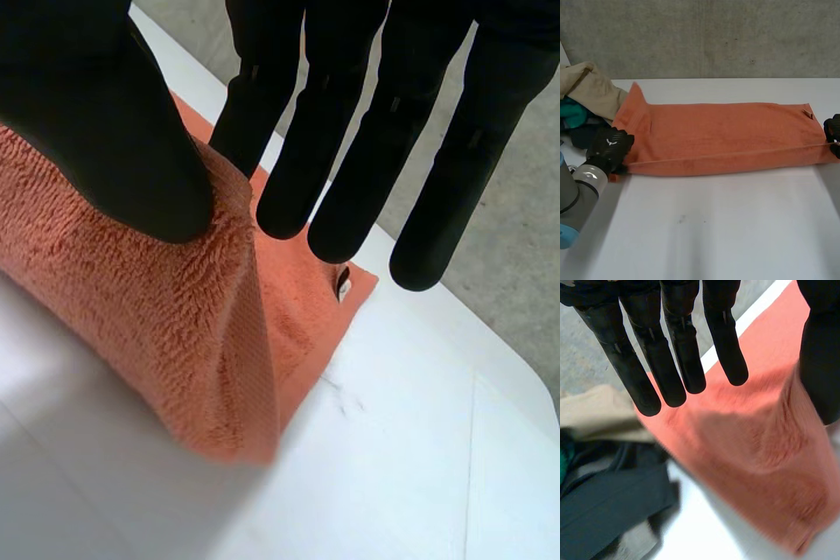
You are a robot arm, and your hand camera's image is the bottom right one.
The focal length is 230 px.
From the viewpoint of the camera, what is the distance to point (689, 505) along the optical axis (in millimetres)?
195

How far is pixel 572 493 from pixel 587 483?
0.044 feet

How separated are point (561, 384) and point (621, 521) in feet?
1.61

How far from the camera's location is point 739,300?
0.66 metres

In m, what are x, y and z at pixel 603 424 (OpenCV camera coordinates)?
(-0.097, 0.005, 0.238)

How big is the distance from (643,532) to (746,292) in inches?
27.28

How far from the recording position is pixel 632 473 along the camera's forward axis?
0.21m

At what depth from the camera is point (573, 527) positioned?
7.22 inches

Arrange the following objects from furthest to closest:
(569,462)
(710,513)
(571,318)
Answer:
1. (571,318)
2. (569,462)
3. (710,513)

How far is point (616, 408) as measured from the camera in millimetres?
248

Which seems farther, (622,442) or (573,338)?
(573,338)

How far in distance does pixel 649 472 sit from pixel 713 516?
7.4 cm

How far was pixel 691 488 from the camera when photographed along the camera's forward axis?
0.681ft

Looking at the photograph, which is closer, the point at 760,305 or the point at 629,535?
the point at 629,535

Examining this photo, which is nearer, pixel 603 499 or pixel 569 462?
pixel 603 499

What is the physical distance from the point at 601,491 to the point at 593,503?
11 millimetres

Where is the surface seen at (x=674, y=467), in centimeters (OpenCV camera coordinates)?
(-2.7, 5.0, 24.6)

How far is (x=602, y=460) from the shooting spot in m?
0.24

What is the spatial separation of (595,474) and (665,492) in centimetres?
7.3

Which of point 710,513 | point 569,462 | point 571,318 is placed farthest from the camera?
point 571,318

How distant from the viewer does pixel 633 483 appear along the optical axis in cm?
20.5

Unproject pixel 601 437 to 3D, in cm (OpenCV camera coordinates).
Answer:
(-10.3, 1.9, 24.7)

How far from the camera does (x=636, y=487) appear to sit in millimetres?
202
